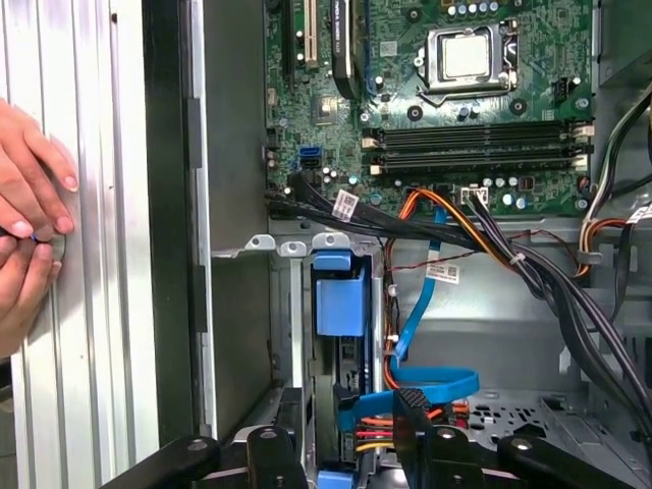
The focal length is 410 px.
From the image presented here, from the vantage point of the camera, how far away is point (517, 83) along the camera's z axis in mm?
297

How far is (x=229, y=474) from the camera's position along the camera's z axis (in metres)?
0.097

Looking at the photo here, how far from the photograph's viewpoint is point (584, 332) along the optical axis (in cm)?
21.1

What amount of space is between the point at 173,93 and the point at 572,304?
0.236m

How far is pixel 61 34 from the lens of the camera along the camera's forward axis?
393 mm

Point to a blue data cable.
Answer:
[428, 387]

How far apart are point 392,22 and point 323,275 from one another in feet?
0.768

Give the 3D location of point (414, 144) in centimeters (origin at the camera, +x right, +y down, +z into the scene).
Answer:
(6.9, -8.1, 30.9)

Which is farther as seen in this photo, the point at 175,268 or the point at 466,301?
the point at 466,301

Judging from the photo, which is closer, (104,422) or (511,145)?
(511,145)

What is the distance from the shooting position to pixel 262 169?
321 mm

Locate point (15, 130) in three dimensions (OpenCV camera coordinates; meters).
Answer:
(-0.288, -0.112, 0.373)

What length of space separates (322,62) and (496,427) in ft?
1.011

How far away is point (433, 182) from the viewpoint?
31.0 centimetres

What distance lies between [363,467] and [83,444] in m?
0.348

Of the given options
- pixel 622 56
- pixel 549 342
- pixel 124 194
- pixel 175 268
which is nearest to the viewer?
pixel 175 268

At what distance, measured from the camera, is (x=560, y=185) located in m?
0.299

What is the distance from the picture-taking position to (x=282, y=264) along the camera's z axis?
0.357 metres
